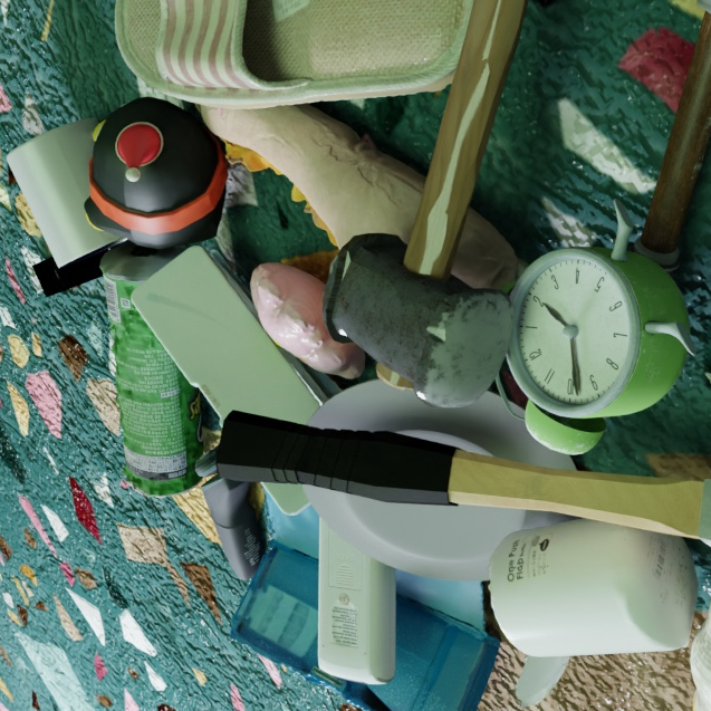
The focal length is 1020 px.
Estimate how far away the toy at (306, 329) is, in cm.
68.5
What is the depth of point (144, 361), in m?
0.81
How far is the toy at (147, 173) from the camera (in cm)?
70.5
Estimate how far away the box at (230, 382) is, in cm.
74.8
